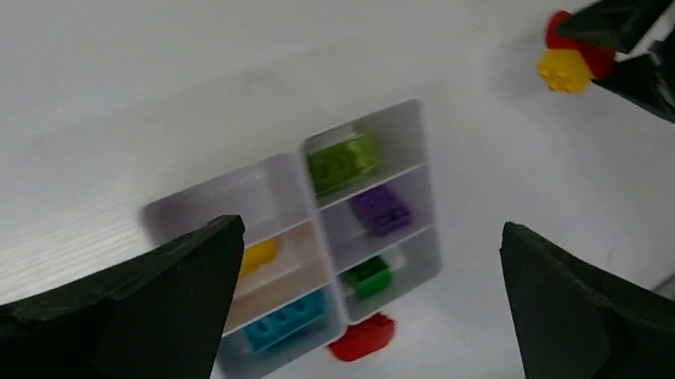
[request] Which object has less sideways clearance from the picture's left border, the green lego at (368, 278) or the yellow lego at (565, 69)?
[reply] The green lego.
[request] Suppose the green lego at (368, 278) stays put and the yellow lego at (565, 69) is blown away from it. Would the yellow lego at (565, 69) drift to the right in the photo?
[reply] Yes.
